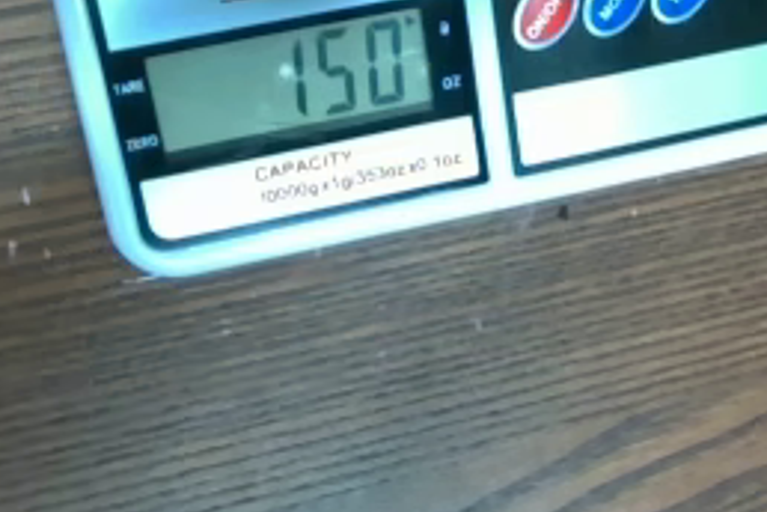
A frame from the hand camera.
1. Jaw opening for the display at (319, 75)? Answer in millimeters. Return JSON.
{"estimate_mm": 17}
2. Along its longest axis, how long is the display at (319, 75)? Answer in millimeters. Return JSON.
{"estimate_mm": 52}
